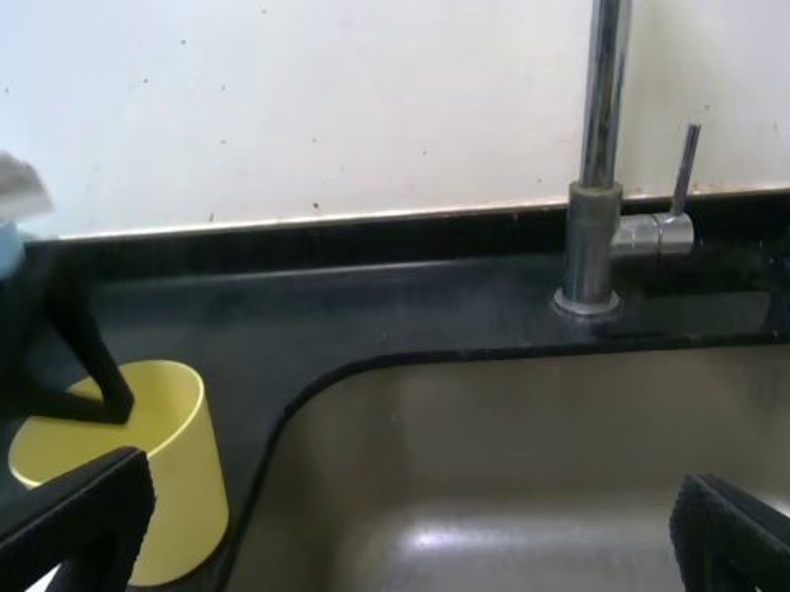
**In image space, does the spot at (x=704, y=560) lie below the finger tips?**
yes

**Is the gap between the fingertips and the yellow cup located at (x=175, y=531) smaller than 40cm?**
yes

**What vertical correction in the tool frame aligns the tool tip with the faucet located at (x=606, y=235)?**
down by 6.5cm

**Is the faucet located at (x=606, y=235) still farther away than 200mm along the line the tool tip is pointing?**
yes

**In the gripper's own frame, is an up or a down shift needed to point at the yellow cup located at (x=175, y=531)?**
down

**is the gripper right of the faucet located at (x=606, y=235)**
no

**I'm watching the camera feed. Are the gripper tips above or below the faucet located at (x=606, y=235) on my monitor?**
below

